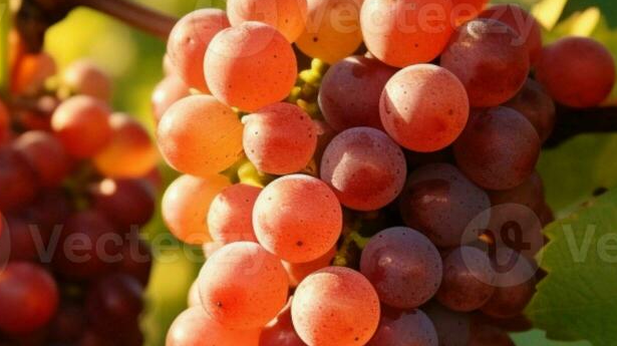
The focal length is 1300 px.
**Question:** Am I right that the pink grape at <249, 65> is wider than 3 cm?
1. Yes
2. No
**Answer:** 2. No

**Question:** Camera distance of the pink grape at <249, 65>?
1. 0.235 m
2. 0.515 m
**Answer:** 1. 0.235 m

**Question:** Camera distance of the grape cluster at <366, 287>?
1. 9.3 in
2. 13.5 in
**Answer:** 1. 9.3 in

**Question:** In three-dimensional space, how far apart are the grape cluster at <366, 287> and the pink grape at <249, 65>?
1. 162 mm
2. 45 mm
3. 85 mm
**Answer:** 2. 45 mm

